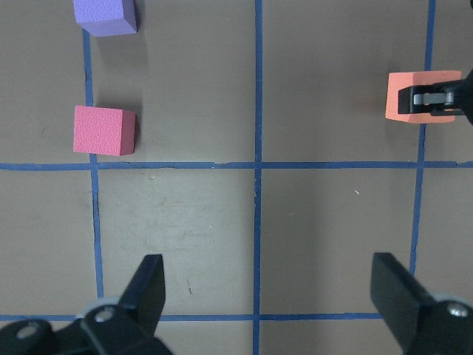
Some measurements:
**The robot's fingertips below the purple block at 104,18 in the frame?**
yes

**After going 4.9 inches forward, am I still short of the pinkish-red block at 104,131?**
yes

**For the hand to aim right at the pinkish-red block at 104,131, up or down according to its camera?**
up

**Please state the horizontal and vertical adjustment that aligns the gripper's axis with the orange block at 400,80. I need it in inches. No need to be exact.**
right by 7; up by 4

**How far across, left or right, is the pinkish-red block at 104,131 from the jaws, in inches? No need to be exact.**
left by 8

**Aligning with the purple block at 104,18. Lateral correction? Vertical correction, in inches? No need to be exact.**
left by 7; up by 7

